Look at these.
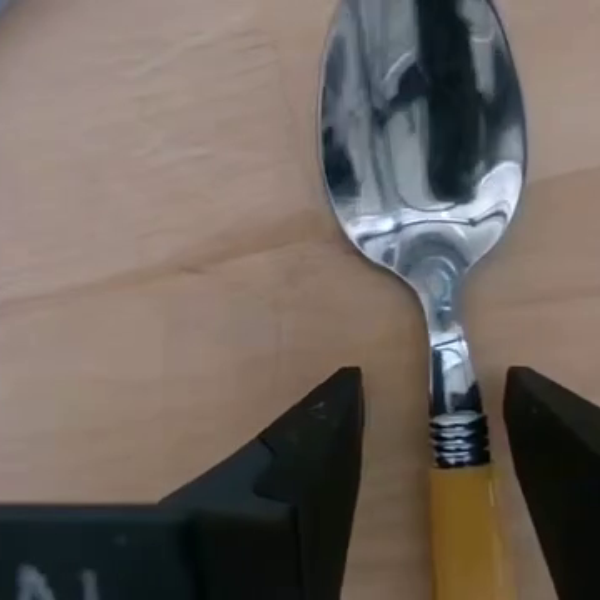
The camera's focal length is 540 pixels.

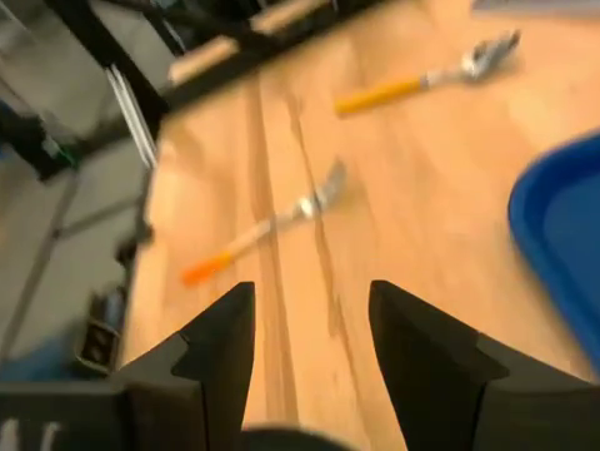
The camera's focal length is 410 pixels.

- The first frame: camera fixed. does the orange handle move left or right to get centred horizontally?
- left
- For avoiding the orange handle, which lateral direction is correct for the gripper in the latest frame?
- right
